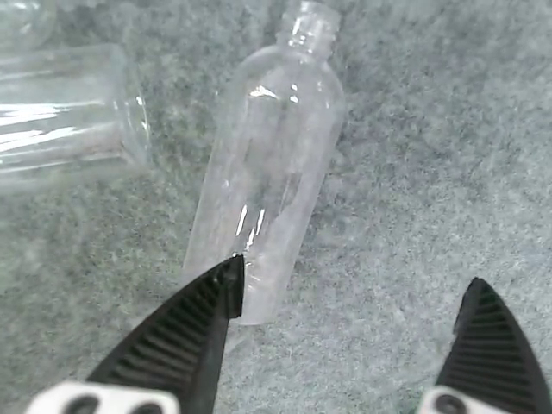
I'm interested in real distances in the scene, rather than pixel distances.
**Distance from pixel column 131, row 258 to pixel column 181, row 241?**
0.02 m

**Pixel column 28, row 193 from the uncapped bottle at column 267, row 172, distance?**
0.10 m

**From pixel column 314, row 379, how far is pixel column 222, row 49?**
0.17 m

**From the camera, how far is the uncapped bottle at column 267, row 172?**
0.17 m

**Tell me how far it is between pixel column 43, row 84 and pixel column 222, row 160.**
0.07 m

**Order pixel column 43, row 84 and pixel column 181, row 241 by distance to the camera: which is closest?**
Pixel column 43, row 84

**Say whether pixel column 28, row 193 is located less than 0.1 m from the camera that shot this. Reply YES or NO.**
NO

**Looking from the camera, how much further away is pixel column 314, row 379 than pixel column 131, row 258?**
0.04 m

